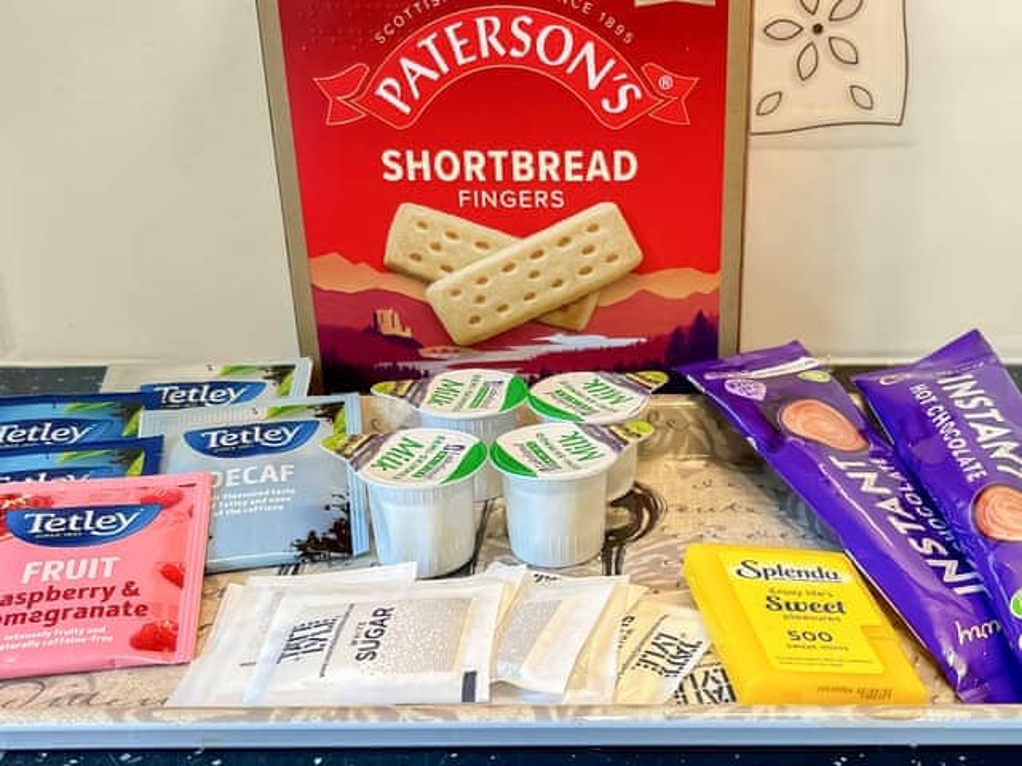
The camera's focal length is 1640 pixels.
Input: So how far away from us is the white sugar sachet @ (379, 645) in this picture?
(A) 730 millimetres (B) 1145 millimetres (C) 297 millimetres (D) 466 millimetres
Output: D
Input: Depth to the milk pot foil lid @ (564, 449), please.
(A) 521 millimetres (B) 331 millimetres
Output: A
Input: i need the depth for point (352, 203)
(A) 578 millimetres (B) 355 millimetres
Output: A
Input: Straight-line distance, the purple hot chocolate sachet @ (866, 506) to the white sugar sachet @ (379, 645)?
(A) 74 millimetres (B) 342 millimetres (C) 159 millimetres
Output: C
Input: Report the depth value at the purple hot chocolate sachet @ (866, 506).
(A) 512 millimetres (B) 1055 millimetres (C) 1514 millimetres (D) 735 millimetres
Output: A
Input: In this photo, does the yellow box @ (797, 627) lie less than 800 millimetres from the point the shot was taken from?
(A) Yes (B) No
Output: A
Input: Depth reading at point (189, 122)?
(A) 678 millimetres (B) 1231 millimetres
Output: A
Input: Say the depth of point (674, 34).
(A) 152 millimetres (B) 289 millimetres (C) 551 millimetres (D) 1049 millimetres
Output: C
